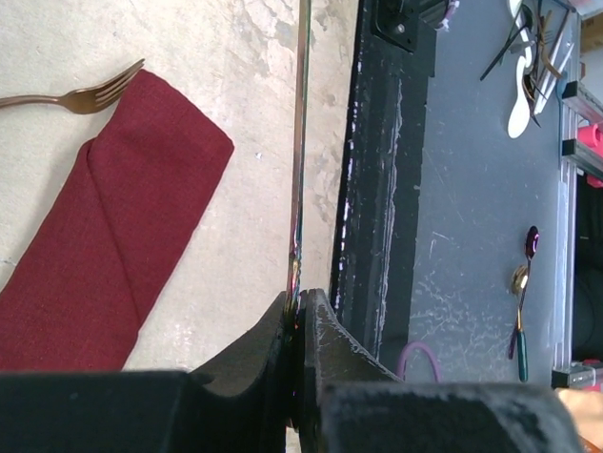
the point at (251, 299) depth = 35.8 centimeters.
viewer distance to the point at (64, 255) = 25.3 centimeters.
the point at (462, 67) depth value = 54.8 centimeters.
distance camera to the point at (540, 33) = 67.3 centimeters.
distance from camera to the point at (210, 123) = 30.3 centimeters.
